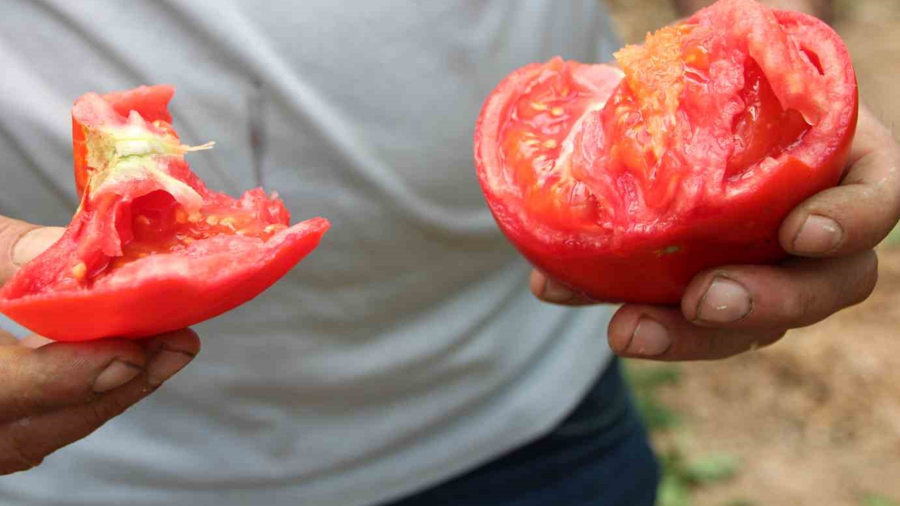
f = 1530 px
how long is the tomato half with stem at (668, 151)
Give it in millimetres.
=> 100
